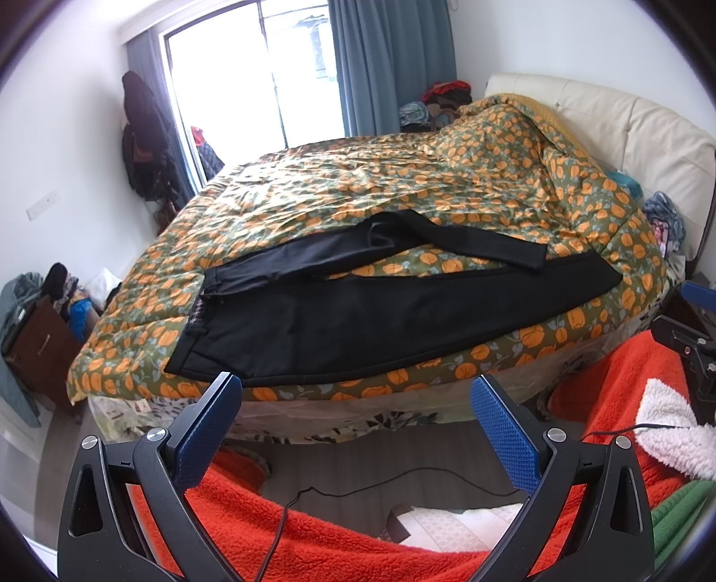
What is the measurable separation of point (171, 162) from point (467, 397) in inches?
106.19

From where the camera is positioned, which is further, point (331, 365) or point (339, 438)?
point (339, 438)

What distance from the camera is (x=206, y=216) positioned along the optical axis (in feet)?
3.07

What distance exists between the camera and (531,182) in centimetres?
81.7

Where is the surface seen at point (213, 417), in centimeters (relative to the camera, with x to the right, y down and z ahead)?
(-5.0, 4.2, 8.1)

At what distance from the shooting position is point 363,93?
186.9cm

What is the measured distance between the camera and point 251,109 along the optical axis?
222.5 centimetres

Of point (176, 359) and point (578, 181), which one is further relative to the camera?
point (578, 181)

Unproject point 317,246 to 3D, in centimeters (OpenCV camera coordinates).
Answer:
(-8.8, -11.6, 63.1)

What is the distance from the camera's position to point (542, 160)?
0.82 m

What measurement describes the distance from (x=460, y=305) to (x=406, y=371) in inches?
5.74

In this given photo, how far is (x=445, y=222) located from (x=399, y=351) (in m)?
0.43

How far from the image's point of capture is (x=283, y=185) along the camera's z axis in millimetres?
1075

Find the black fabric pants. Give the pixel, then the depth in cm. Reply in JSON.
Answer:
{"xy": [358, 323], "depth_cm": 42.4}

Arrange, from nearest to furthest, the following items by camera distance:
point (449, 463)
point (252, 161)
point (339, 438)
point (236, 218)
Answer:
point (339, 438) < point (449, 463) < point (236, 218) < point (252, 161)

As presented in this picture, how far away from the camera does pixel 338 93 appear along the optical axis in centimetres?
196.3

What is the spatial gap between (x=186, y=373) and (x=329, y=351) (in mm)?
230

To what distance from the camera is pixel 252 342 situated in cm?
40.8
